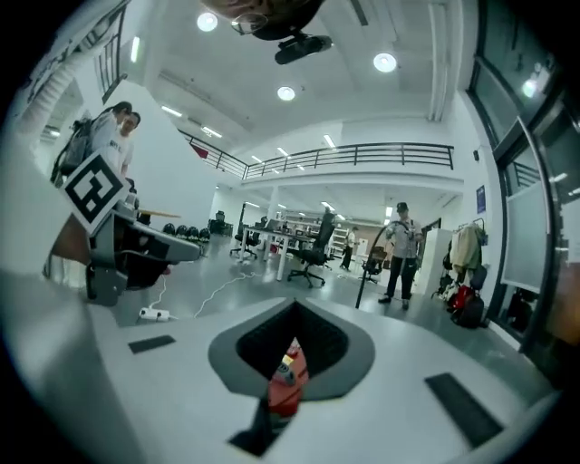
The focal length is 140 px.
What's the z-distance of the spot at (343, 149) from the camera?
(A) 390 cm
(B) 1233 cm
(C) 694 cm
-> A
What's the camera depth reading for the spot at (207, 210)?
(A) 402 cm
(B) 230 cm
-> A
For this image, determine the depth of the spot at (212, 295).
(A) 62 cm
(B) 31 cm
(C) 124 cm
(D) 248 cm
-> C
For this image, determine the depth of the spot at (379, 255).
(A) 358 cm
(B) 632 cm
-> A
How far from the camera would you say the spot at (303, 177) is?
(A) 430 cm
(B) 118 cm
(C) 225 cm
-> A
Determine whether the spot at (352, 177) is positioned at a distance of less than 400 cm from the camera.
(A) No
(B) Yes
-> B
